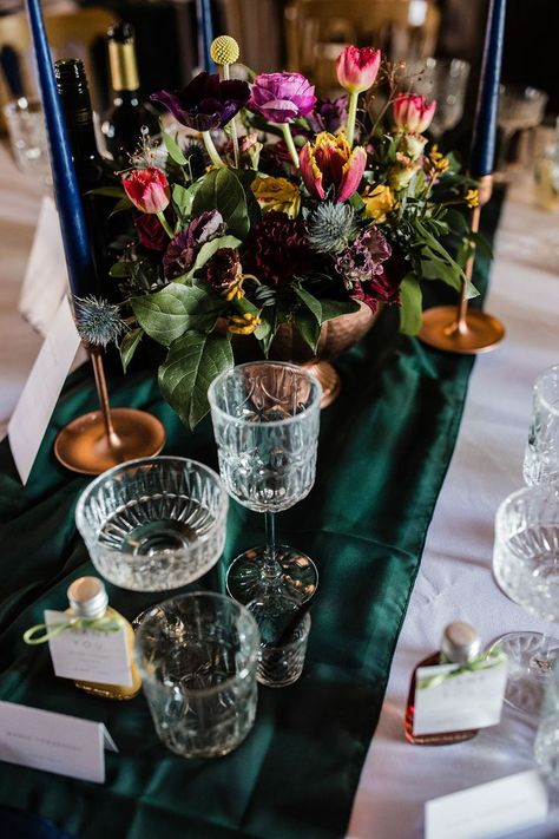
What depth does the camera see the crystal bowl near [153, 523] at?
Options: 48.1 centimetres | 94.5 centimetres
94.5 centimetres
Less than 36 centimetres between the lens and the crystal tumbler near [199, 673]?
Options: No | Yes
No
What distance is the copper candle holder near [462, 319] from the camera at?
Options: 36.0 centimetres | 66.8 centimetres | 124.0 centimetres | 230.2 centimetres
124.0 centimetres
Does the camera see the glass water goblet near [267, 467] at a greater distance than the wine bottle near [90, 169]?
Options: No | Yes
No
camera to the white place card near [41, 389] distance pls
Options: 101.0 centimetres | 191.7 centimetres
101.0 centimetres
